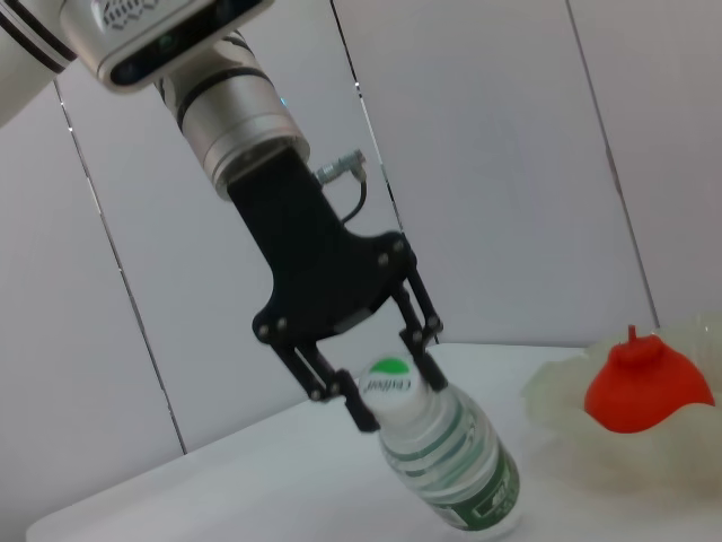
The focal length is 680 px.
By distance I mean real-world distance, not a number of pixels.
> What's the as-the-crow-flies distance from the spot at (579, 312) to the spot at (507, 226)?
Just about 13.6 cm.
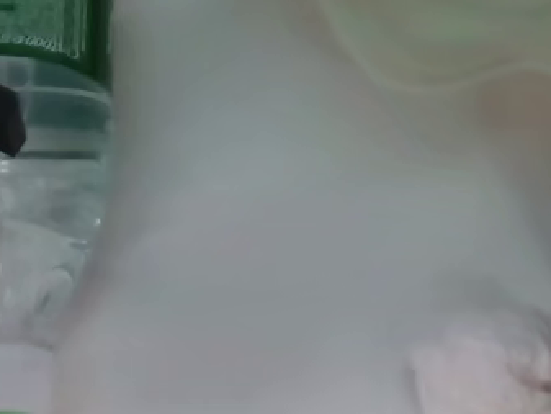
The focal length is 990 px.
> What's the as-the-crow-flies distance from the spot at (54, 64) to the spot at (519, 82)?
Just about 15.2 cm.
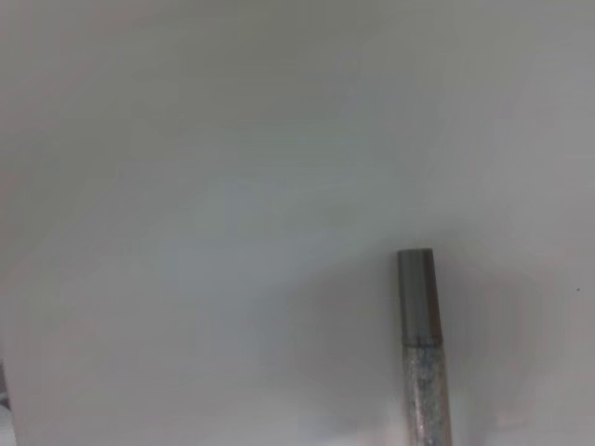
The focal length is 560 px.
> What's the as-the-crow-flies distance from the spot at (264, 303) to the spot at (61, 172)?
Just about 8.7 cm.
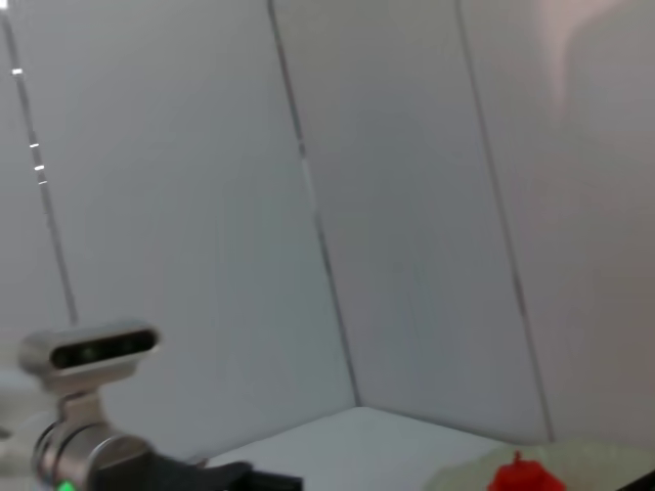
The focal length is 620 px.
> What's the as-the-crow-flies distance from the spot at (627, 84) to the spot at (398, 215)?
Just about 36.2 cm.
